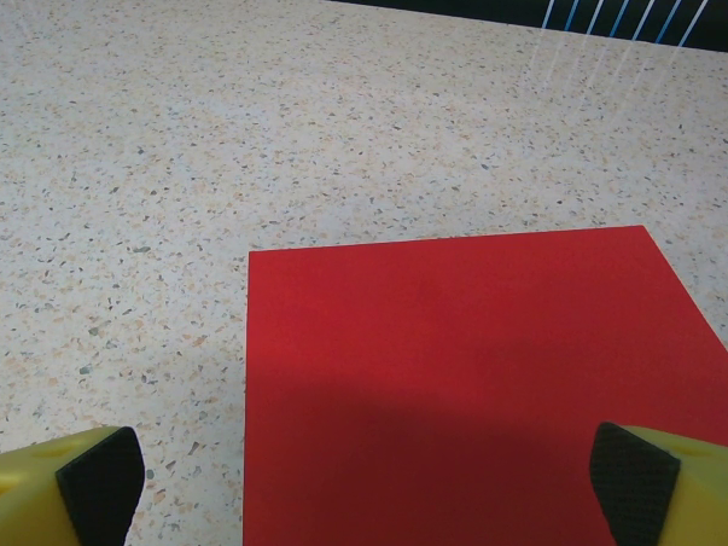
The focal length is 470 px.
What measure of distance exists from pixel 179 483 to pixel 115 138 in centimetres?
19.9

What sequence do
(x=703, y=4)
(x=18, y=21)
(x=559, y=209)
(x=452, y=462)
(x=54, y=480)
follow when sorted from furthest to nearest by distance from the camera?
(x=703, y=4) > (x=18, y=21) > (x=559, y=209) > (x=452, y=462) > (x=54, y=480)

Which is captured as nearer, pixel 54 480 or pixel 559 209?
pixel 54 480

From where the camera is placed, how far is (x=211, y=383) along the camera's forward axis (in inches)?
6.99

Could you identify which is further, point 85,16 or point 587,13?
point 587,13

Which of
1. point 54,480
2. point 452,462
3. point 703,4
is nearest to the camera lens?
point 54,480

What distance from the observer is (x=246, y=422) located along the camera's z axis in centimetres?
16.9

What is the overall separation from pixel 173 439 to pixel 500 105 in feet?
0.867

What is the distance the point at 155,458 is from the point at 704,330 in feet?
0.736

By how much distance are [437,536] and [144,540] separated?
92 millimetres

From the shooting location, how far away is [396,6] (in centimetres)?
41.0

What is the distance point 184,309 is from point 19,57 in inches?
9.97

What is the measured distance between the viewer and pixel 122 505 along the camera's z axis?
0.284 feet

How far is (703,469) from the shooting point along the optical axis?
0.070 meters

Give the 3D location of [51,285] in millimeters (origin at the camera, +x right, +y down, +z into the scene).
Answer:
(-135, 5, 202)

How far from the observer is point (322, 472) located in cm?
15.9

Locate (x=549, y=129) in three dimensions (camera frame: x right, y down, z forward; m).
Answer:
(0.113, -0.087, 0.288)

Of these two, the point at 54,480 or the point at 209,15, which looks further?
the point at 209,15

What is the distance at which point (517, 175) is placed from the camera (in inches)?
10.22

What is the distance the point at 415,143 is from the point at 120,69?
20.4cm

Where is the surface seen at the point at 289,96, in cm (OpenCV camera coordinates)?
(-4.7, -11.2, 29.8)

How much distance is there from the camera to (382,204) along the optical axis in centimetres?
24.1

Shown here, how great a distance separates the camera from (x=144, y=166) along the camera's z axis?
252 mm
